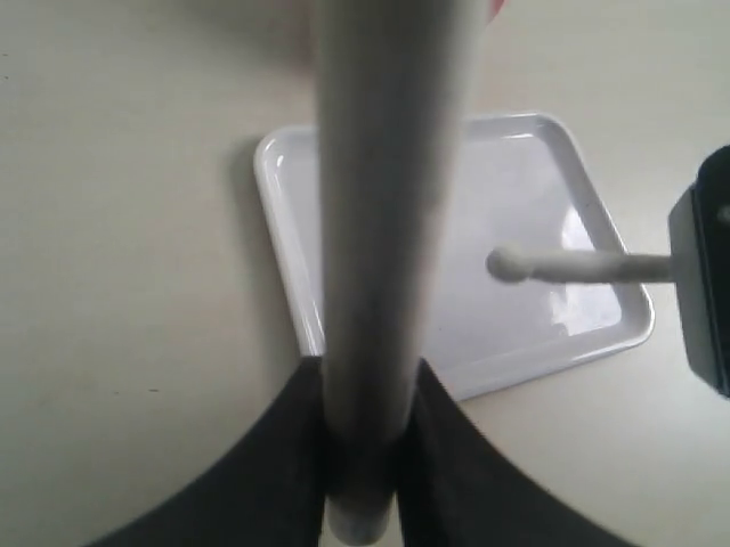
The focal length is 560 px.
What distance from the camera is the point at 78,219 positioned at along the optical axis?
313 millimetres

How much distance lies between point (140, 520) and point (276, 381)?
253 mm

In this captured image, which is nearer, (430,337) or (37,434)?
(37,434)

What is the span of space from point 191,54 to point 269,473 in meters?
0.36

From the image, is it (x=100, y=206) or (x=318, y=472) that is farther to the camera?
(x=100, y=206)

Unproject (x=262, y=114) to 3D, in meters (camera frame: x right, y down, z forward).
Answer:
(-0.067, -0.090, 0.379)

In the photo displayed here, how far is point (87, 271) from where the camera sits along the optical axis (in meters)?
0.30

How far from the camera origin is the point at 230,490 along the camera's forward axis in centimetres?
6.9

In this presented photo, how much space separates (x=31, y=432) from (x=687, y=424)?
395 millimetres

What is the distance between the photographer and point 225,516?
0.208 feet

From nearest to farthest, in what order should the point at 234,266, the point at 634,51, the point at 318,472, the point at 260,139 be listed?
the point at 318,472 < the point at 234,266 < the point at 260,139 < the point at 634,51

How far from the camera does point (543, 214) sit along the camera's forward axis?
0.42 meters

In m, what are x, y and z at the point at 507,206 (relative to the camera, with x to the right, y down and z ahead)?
(0.106, -0.030, 0.413)

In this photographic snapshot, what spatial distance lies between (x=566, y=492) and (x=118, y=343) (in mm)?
270

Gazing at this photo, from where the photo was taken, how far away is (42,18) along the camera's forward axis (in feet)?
1.17

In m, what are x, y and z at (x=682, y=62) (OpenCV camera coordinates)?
(0.315, -0.183, 0.559)

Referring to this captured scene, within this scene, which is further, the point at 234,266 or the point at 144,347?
the point at 234,266

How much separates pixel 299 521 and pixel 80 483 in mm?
246

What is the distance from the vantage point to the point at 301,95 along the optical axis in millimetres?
396

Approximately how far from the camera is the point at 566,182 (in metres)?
0.44

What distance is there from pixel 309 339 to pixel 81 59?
22.6cm

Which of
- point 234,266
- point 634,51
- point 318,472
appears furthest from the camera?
point 634,51

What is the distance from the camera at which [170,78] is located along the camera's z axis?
369 mm
